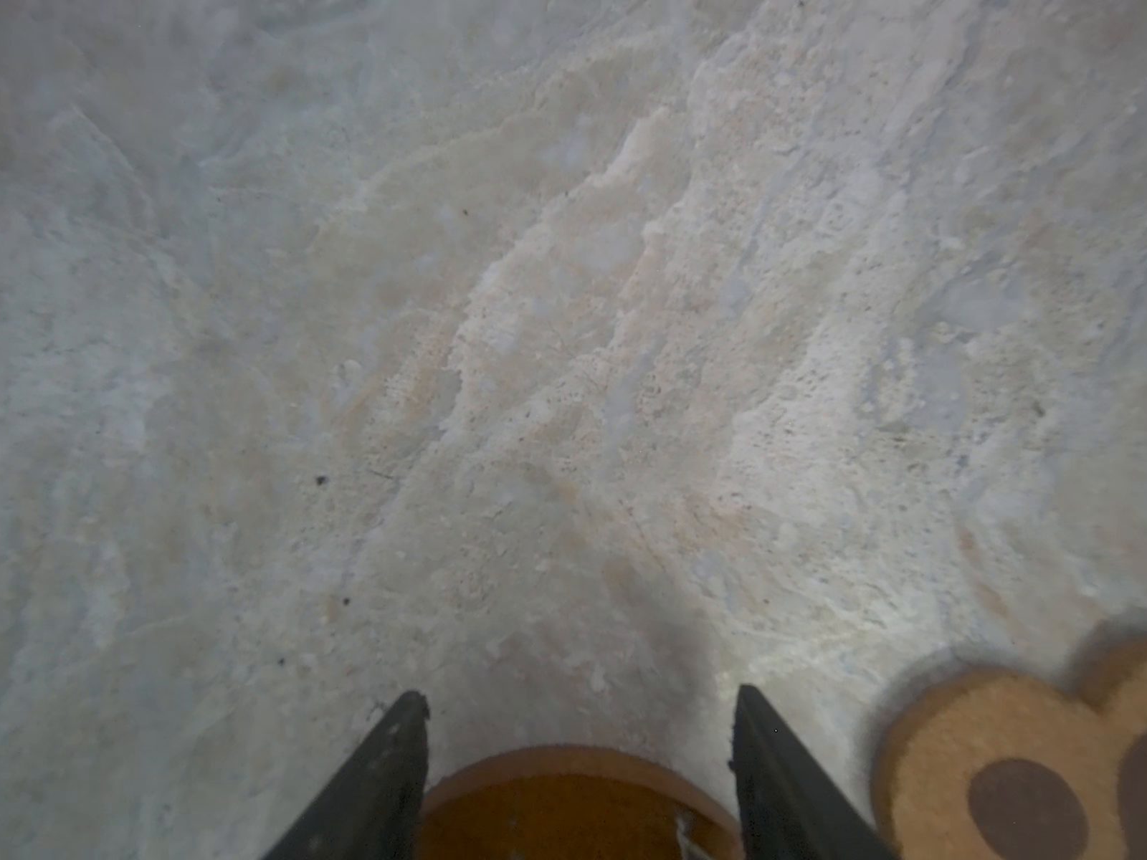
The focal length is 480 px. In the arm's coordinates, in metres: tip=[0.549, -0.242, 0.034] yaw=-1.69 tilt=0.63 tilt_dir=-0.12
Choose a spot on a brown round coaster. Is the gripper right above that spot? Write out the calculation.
Brown round coaster: at (565, 805)
Going straight down, the gripper lands at: (573, 694)
Gap right in the image ≈ -0.001 m
Gap up in the image ≈ -0.015 m
Image right, in the arm's axes = (cos(yaw), sin(yaw)) = (cos(-1.69), sin(-1.69)) = (-0.119, -0.993)
Image up, in the arm's axes = (-sin(yaw), cos(yaw)) = (0.993, -0.119)
Move = gap right × image right + gap up × image up = -0.001 × (-0.119, -0.993) + (-0.015) × (0.993, -0.119) = (-0.015, 0.003) m
New position = tip + move = (0.549, -0.242) + (-0.015, 0.003) = (0.534, -0.239) m
Distance to move = √((-0.015)² + 0.003²) = 0.015 m
Lined up (within 0.02 m)? 0.015 < 0.02, so yes
